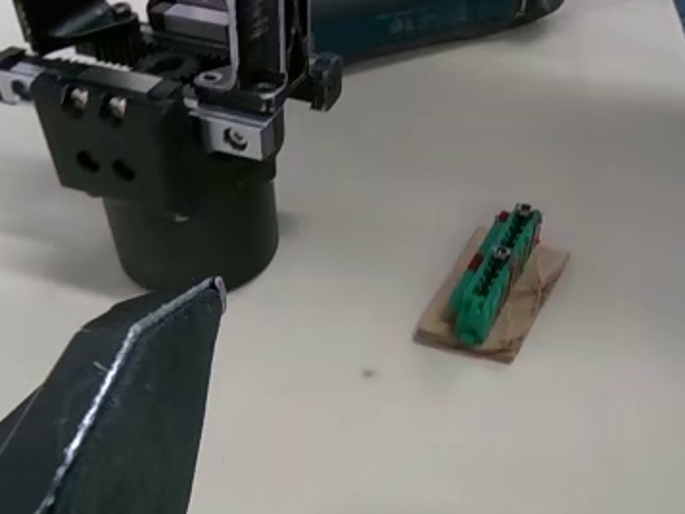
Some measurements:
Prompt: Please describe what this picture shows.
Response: A pale tabletop holds a green object with red parts resting on a flat tan piece, with black mechanical equipment at the upper left and a dark gripper finger at the lower left.

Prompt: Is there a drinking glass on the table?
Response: No, there is no drinking glass on the table.

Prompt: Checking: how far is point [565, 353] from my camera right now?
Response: 20.2 centimetres.

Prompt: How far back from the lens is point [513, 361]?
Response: 20.0 centimetres.

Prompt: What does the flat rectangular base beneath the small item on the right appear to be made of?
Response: Wood

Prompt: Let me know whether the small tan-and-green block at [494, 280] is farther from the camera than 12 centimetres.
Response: Yes.

